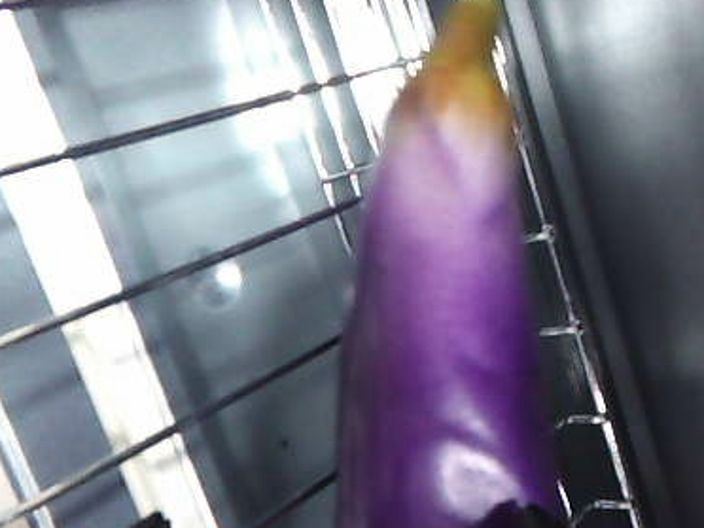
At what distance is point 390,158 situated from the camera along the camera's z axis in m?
0.142

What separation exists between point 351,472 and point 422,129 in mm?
55

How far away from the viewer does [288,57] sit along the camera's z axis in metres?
0.245

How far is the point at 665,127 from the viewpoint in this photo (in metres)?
0.225

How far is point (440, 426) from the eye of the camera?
0.391ft

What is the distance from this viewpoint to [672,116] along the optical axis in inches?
8.79

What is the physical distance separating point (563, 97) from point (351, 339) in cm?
13.3

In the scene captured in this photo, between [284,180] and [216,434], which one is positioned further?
[284,180]

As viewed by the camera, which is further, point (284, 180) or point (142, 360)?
point (284, 180)

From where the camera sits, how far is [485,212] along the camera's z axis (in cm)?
13.3

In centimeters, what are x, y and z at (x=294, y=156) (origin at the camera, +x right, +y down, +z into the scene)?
(-1.6, -3.0, 24.0)

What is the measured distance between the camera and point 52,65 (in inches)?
7.79

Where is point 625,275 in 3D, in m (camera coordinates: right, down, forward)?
(0.078, 0.003, 0.244)

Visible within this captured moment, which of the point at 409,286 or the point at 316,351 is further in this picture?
the point at 316,351

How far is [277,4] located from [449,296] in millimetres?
146

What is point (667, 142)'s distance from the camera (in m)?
0.226

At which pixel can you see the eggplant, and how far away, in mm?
(451, 527), 113 mm

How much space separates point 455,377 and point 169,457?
98 millimetres
